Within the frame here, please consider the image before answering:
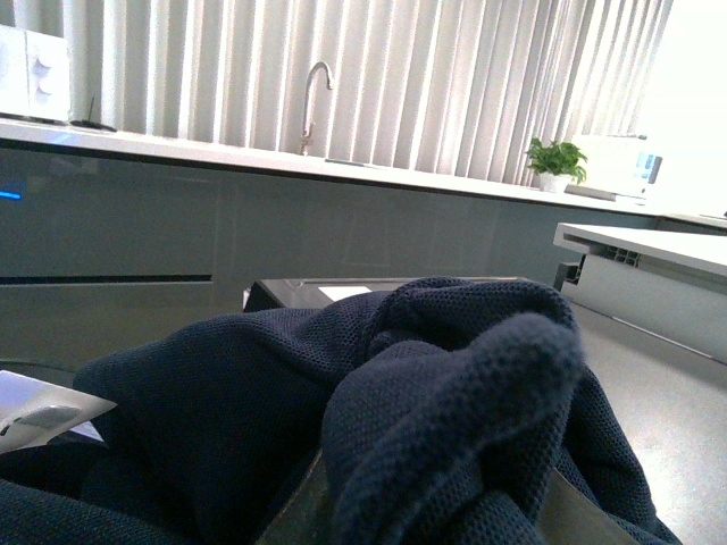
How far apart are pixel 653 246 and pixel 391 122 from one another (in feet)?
5.745

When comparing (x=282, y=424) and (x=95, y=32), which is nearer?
(x=282, y=424)

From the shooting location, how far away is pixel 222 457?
0.312 ft

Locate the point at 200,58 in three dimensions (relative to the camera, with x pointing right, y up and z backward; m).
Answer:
(-0.622, 0.833, -1.703)

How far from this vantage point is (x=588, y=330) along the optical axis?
61.3cm

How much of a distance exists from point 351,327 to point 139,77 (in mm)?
1879

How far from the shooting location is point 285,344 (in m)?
0.094

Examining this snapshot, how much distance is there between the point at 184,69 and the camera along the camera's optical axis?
164.9cm

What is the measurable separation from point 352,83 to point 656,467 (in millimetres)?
2039

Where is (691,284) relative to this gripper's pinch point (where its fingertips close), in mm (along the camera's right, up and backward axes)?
(453, 13, -531)

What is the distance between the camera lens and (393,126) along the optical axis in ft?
7.389

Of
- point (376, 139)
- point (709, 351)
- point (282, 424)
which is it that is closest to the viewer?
point (282, 424)

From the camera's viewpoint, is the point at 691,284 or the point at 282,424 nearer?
the point at 282,424

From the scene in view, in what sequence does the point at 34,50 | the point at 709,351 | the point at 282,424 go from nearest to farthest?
the point at 282,424 < the point at 709,351 < the point at 34,50

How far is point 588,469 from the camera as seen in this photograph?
0.097m

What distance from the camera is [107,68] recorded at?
1573 mm

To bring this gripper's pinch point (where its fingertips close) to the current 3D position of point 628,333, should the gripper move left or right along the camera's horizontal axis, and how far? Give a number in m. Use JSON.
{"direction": "right", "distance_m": 0.363}

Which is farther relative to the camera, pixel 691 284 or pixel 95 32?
pixel 95 32

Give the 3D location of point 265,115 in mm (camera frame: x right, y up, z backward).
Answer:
(-412, 677, -1876)

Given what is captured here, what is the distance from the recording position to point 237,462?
9.4cm

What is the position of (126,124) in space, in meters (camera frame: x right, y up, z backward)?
(-0.887, 0.573, -1.675)

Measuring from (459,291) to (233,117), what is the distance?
1931 millimetres

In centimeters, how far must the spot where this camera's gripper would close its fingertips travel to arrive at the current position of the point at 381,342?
1.9

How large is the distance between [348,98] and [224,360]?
214.1 centimetres

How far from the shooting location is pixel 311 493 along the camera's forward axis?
0.066 m

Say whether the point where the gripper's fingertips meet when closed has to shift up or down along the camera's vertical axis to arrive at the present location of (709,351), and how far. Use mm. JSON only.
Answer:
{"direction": "down", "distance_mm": 79}

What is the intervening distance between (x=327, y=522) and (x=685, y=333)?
29.21 inches
